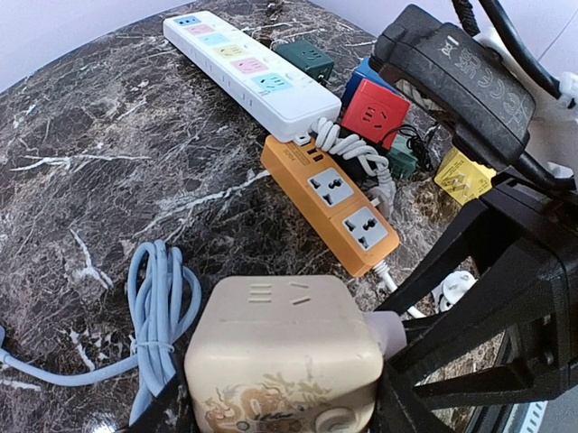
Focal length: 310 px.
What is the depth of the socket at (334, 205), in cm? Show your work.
Real size: about 14.0 cm
Endpoints: (285, 143), (379, 261)
Size in pixels = sqrt((379 - 285)^2 + (261 - 143)^2) = 151 px
Depth = focal length * real size / size in pixels = 310 * 14.0 / 151 = 28.7 cm
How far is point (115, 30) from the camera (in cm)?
39.5
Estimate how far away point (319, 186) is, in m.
0.279
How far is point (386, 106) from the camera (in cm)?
29.9
